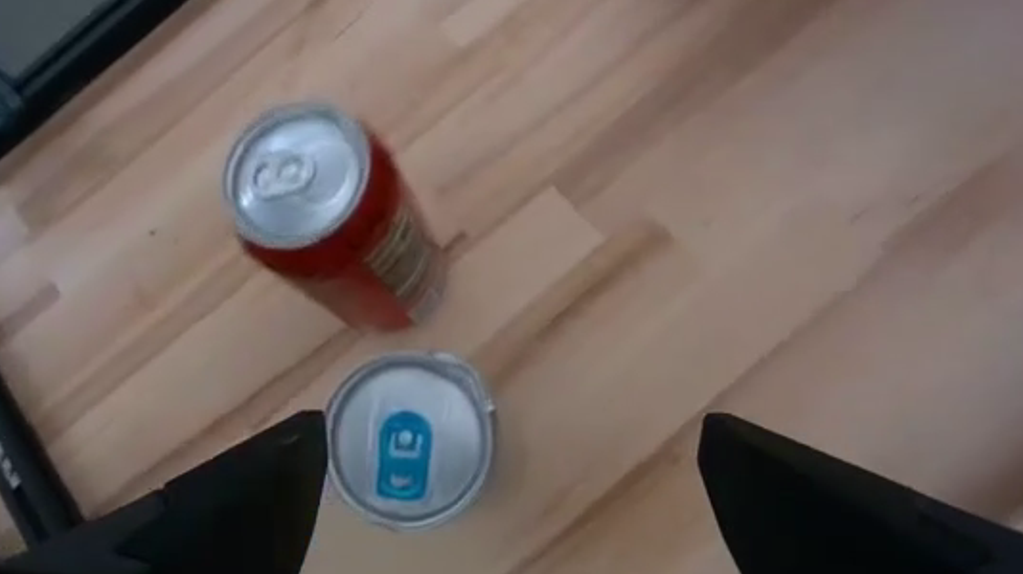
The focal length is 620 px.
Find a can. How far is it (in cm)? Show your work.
Position in the image: (332, 230)
Edges: (294, 283), (387, 149)
Size in the image = √((387 − 294)² + (283 − 149)²) = 163 px
True size ≈ 5.8 cm
Distance = focal length × true size ÷ size in the image = 620 × 5.8 ÷ 163 = 22.1 cm
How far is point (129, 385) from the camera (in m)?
0.338
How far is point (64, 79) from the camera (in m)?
0.371
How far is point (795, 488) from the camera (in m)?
0.080
